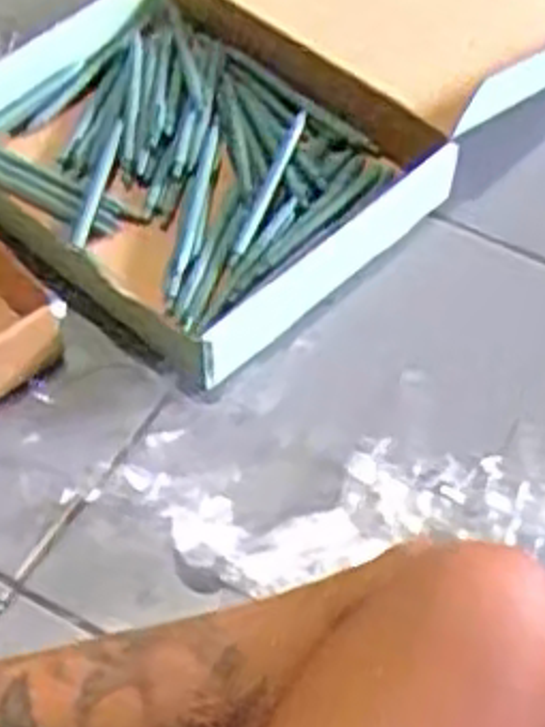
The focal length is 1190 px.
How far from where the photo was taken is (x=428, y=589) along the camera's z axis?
0.531 meters

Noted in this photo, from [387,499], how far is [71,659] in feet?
0.794

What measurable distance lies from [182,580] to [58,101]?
1.432ft

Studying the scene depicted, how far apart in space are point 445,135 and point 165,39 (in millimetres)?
233

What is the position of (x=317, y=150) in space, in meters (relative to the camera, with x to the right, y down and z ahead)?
(0.034, -0.156, 0.902)

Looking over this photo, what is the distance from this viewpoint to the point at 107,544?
2.322 feet

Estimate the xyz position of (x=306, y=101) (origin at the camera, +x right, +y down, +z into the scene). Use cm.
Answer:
(2.6, -19.3, 91.1)

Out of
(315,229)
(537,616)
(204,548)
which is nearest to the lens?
(537,616)

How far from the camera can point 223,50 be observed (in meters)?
0.939

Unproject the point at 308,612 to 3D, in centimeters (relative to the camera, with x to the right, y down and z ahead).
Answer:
(1.7, 11.7, 55.0)

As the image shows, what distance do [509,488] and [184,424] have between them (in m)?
0.206

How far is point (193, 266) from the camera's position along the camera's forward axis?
829mm

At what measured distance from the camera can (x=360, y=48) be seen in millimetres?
850

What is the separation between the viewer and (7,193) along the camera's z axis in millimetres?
844

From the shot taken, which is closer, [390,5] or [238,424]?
[238,424]

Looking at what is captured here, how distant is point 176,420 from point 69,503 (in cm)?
8.9

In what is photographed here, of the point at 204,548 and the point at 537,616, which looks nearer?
the point at 537,616

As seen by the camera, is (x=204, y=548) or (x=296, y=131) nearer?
(x=204, y=548)

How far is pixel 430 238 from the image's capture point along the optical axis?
2.733 ft

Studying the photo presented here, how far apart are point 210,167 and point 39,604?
1.129ft

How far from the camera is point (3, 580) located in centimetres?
70.0

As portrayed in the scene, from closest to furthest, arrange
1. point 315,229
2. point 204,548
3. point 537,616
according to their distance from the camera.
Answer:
point 537,616 → point 204,548 → point 315,229

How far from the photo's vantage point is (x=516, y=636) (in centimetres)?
51.1
